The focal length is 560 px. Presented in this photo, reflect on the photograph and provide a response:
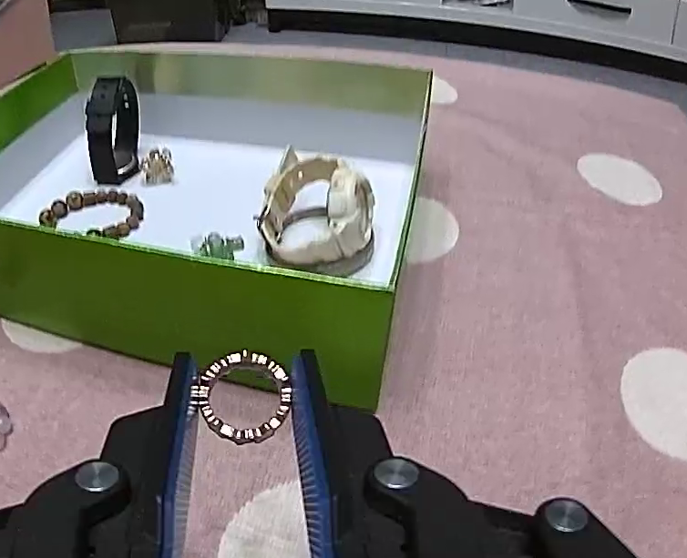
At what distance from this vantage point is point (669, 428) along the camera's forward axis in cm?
23.2

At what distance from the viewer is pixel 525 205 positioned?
14.08 inches

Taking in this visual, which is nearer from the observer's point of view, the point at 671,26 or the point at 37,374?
the point at 37,374

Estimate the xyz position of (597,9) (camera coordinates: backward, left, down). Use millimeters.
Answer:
(-1575, -882, -852)

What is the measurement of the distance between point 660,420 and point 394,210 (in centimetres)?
19.9

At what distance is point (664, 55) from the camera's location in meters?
1.623

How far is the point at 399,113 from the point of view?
358 millimetres

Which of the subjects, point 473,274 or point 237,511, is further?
point 473,274

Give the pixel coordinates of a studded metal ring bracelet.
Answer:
(243,395)

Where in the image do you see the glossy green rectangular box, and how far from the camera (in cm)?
(157, 294), 21.5 cm

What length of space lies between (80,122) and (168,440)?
1.309 ft

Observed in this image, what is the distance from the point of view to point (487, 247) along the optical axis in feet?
1.067

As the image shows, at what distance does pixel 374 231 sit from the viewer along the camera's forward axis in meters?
0.329

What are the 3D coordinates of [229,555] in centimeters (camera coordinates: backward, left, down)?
(-18.9, 3.9, 10.5)

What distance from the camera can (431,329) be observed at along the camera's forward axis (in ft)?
0.912

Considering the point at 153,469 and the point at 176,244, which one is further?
the point at 176,244

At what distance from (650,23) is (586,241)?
5.686 feet

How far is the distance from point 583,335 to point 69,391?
0.257 metres

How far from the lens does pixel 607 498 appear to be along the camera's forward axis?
8.20 inches
